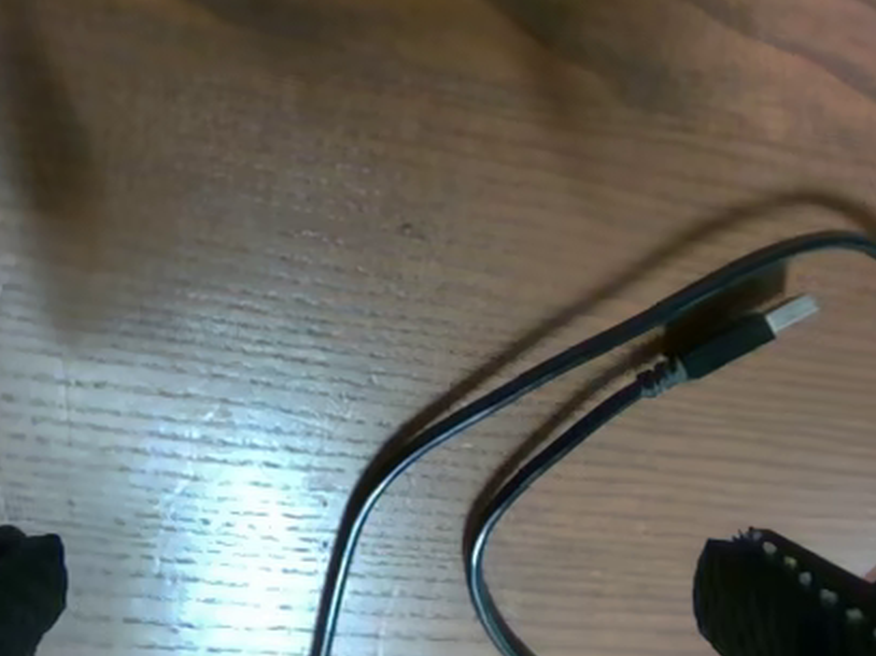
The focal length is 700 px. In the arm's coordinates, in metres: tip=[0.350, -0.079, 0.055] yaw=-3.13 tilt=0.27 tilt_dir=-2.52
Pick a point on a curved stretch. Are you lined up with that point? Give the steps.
Curved stretch: pixel (388, 465)
Spot straight below the gripper: (316, 391)
Error right in the image ≈ 0.016 m
Error up in the image ≈ -0.020 m
Image right, in the arm's axes = (cos(yaw), sin(yaw)) = (cos(-3.13), sin(-3.13)) = (-1.000, -0.012)
Image up, in the arm's axes = (-sin(yaw), cos(yaw)) = (0.012, -1.000)
Move = error right × image right + error up × image up = 0.016 × (-1.000, -0.012) + (-0.020) × (0.012, -1.000) = (-0.016, 0.020) m
New position = tip + move = (0.350, -0.079) + (-0.016, 0.020) = (0.334, -0.059) m
Length of the move = √((-0.016)² + 0.020²) = 0.026 m
Lined up (within 0.02 m)? 0.026 ≥ 0.02, so no
